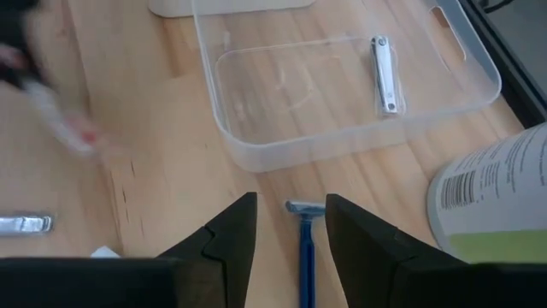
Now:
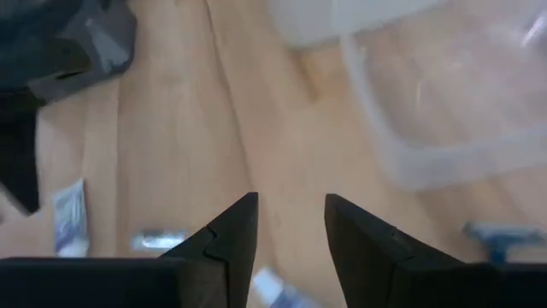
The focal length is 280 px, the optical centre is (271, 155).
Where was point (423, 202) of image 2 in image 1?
[260, 181]
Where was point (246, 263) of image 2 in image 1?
on the gripper
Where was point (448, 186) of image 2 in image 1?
[281, 169]
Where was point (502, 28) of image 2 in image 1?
[339, 41]
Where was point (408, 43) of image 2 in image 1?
[269, 36]
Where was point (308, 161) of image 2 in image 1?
[163, 138]
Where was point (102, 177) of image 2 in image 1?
out of view
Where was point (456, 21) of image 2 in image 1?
[309, 26]
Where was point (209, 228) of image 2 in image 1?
on the gripper
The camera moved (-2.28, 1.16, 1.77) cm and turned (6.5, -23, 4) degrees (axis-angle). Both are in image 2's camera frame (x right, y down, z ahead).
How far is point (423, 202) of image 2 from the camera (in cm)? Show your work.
Same point in image 1: (260, 181)
Lens distortion: small
With the camera's turn undone = (260, 181) rotated by (-6.5, 23, -4) degrees = (381, 214)
Parallax in x = 381 - 423 = -42 px
Pixels from centre = 381 - 271 = 110 px
Depth = (focal length * move right - pixels from centre * move ahead) / parallax = (280 * (-2.28) - 110 * 1.77) / (-42) = (-638.4 - 194.7) / (-42) = -833.1 / (-42) = 19.8 cm
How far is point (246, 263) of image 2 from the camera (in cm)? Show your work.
Same point in image 1: it moves with the camera, so can't triangulate
Depth: about 8.3 cm
